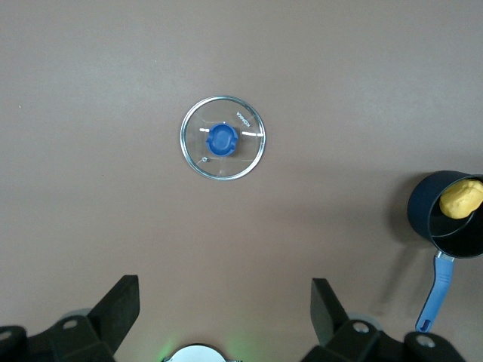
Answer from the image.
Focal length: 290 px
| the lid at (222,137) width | 173mm. |
